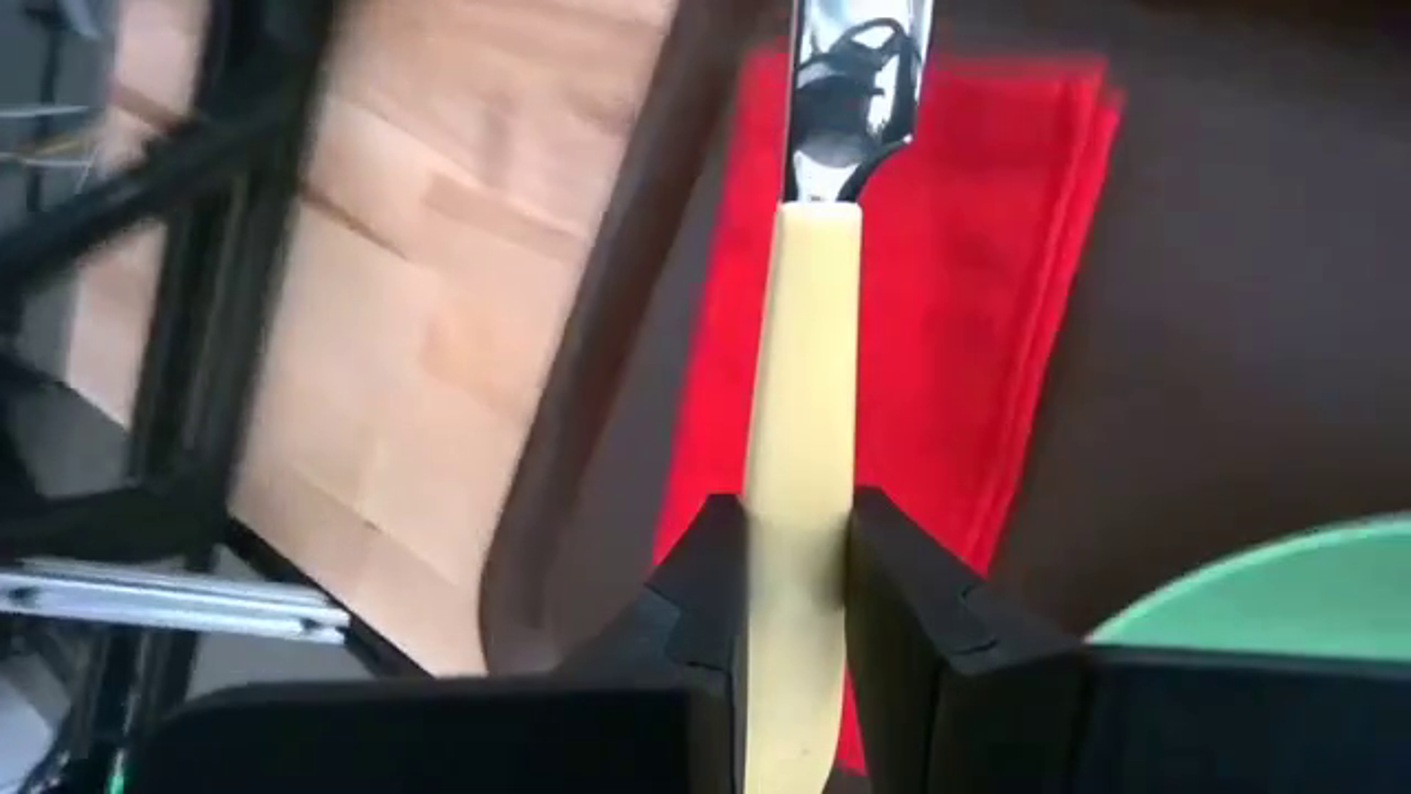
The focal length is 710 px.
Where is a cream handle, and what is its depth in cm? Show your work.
Pixel: (805, 376)
Edge pixels: (743, 495), (849, 500)
Apparent span = √((849 − 743)² + (500 − 495)²) = 106 px
Real span ≈ 1.4 cm
Depth = focal length × real span ÷ apparent span = 710 × 1.4 ÷ 106 = 9.4 cm
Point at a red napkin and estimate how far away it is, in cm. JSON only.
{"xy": [982, 199], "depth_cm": 21.4}
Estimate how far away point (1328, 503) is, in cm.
19.4
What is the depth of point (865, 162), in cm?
9.5
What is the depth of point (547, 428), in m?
0.288
